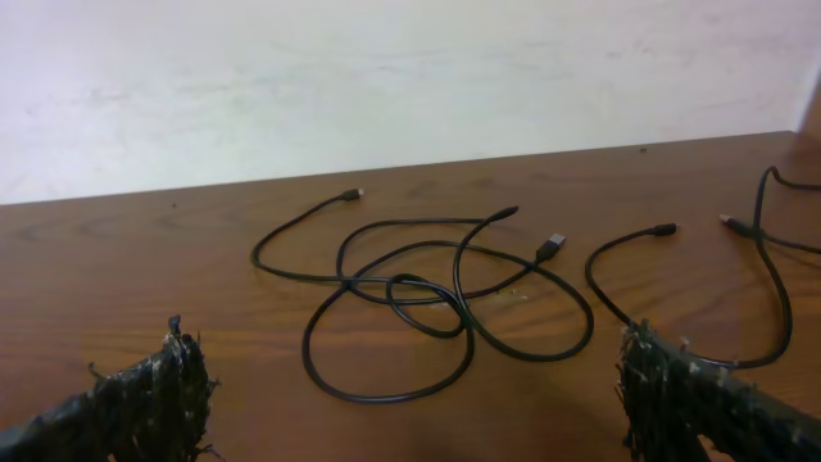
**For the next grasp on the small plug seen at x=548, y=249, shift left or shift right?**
Right.

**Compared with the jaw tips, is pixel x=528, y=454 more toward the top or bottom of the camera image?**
Bottom.

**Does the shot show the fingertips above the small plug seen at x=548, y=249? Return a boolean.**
False.

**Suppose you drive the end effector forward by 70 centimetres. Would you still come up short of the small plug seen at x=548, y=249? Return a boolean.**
False

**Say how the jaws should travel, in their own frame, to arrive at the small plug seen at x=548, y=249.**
13.1 centimetres right; 10.8 centimetres down; 27.6 centimetres forward.

